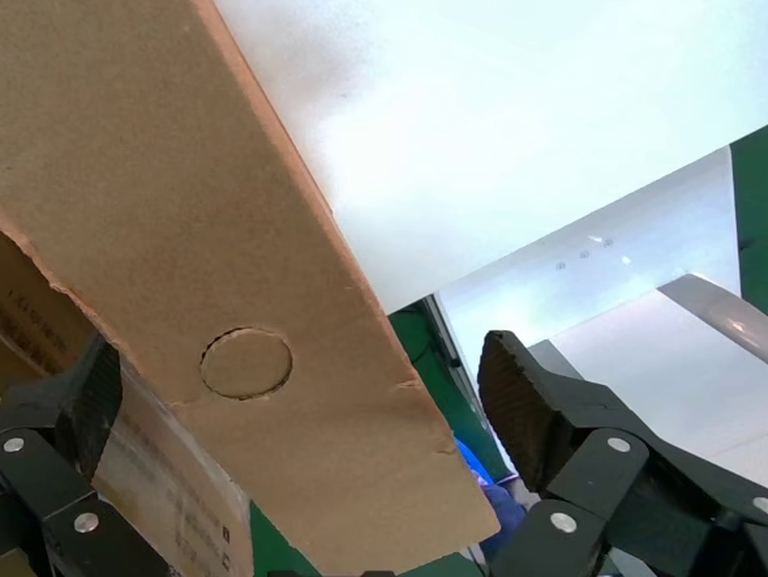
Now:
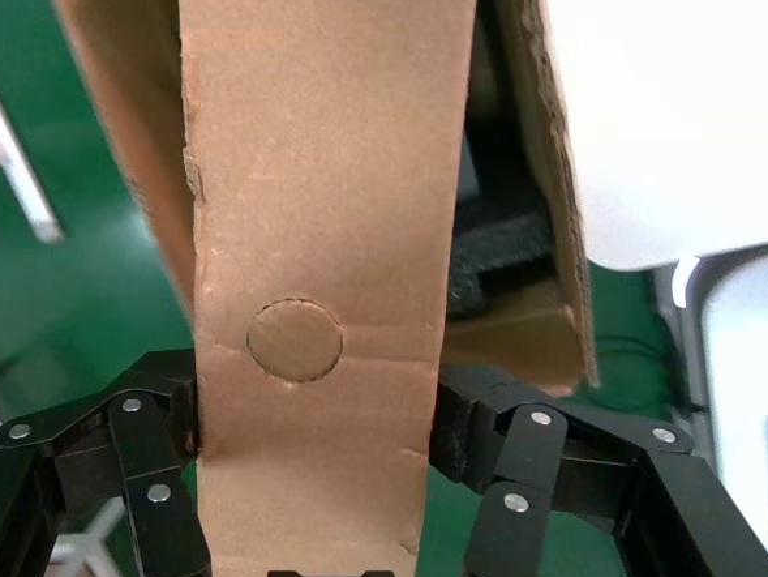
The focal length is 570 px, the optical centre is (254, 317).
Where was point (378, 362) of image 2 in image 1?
moved
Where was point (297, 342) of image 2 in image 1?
moved
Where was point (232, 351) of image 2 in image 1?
moved
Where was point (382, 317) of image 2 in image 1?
moved
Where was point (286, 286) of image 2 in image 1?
moved
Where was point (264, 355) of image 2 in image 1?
moved
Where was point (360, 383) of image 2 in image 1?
moved
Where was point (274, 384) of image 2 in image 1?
moved
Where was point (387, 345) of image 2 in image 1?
moved
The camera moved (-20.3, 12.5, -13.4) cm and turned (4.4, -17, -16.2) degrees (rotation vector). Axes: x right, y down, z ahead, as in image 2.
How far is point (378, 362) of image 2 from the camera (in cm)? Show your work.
In image 1: it moved, so can't triangulate
Depth ≈ 12.4 cm
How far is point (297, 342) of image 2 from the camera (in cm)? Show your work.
In image 1: it moved, so can't triangulate
Depth ≈ 12.4 cm
